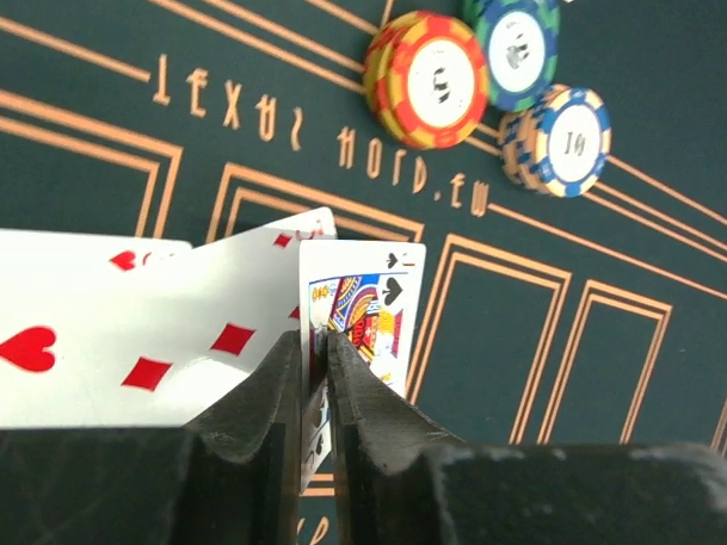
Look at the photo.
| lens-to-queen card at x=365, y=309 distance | 15.1 centimeters |
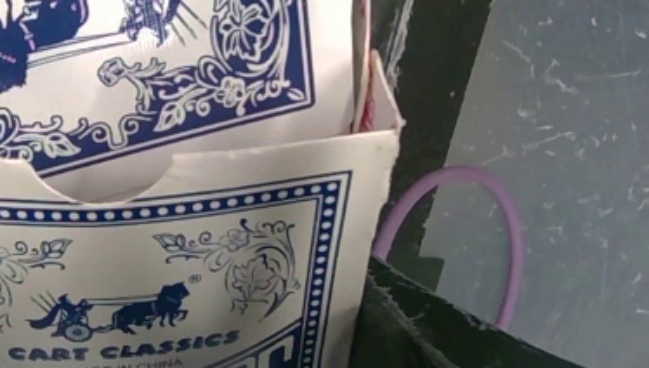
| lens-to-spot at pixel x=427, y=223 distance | 42.3 centimeters |
